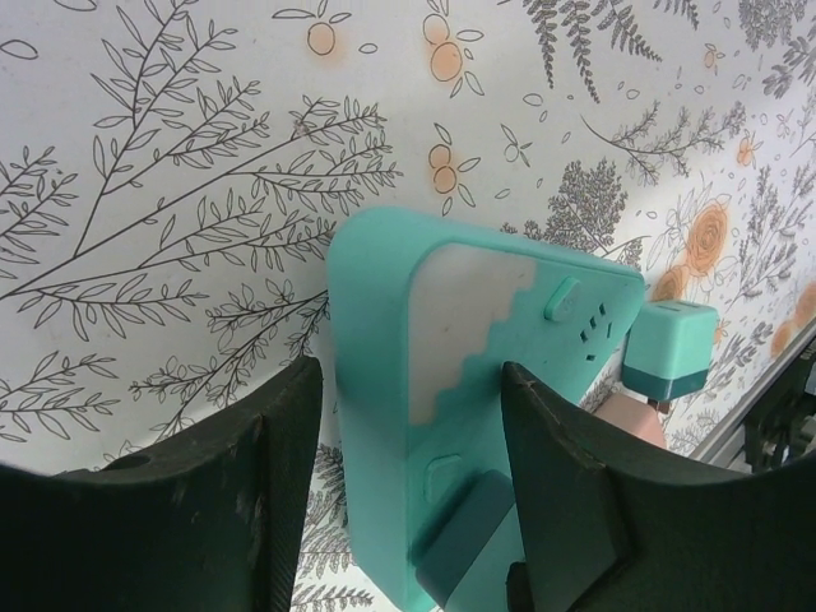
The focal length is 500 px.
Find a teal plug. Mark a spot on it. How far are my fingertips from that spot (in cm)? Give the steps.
Where the fingertips would meet: at (407, 370), depth ≈ 14.9 cm
Teal plug: at (670, 347), depth ≈ 23.8 cm
Forward = object depth - fingertip depth = 23.8 - 14.9 = 8.9 cm
Right of the fingertips ≈ 12.7 cm
Down from the fingertips ≈ 0.1 cm
Distance = √(forward² + right² + down²) = √(8.9² + 12.7² + 0.1²) = 15.5 cm
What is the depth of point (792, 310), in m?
0.370
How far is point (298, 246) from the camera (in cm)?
14.9
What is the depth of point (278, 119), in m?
0.137
